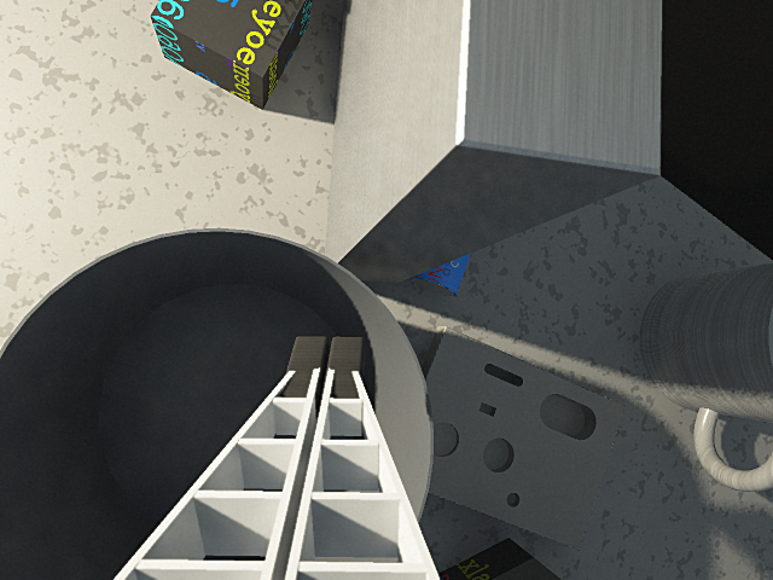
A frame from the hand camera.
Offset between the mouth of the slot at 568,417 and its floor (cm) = 1.1
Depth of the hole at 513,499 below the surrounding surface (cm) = 0.4
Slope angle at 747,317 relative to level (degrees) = 90
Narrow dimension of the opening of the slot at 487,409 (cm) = 0.5
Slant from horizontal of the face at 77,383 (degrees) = 84
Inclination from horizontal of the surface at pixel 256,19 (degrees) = 0
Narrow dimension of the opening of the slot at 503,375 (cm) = 0.5
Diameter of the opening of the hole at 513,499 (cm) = 0.7
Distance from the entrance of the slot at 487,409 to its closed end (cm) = 0.5
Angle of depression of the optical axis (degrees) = 76
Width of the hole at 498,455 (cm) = 1.7
